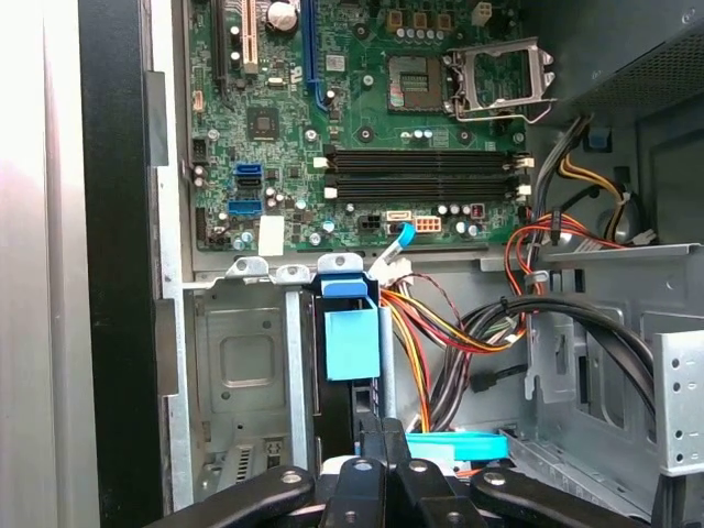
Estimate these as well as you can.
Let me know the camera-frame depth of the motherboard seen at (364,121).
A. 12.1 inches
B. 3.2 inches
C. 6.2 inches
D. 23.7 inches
A. 12.1 inches
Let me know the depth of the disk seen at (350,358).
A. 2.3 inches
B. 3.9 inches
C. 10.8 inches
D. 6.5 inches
D. 6.5 inches
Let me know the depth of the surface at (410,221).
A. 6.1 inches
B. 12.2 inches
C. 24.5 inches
B. 12.2 inches
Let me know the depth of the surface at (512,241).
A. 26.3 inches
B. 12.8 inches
B. 12.8 inches
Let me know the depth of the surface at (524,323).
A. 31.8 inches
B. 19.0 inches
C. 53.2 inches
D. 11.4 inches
D. 11.4 inches
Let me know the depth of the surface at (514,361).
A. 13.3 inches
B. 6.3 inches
A. 13.3 inches
